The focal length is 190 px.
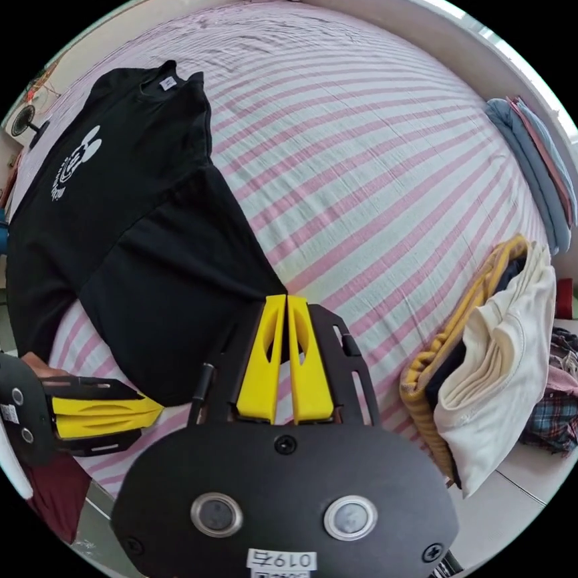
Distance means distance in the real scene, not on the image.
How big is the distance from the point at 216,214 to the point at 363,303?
0.619 feet

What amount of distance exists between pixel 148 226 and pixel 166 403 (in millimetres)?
217

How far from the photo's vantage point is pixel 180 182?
180 mm

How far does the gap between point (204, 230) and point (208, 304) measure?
8.0cm

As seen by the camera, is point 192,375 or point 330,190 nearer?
point 192,375

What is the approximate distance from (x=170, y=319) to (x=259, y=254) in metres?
0.121

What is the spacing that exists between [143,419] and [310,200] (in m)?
0.331

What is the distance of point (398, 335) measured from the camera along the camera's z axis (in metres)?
0.200

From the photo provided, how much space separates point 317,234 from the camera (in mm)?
199

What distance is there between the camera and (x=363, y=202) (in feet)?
0.672

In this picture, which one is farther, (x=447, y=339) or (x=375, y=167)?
(x=375, y=167)

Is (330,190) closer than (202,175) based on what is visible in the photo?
No

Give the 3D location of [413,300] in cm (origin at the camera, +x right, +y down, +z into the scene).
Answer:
(15.5, 1.2, 20.2)

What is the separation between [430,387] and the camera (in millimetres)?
135

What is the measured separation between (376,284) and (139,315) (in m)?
0.277

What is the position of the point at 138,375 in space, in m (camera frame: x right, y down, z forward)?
(-0.186, 0.104, 0.169)

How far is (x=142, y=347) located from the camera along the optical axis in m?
0.172

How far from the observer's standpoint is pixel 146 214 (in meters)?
0.180

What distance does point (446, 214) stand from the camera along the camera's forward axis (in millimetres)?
214

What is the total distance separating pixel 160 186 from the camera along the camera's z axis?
0.182 meters

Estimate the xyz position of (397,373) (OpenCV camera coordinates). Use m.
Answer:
(0.139, 0.104, 0.198)
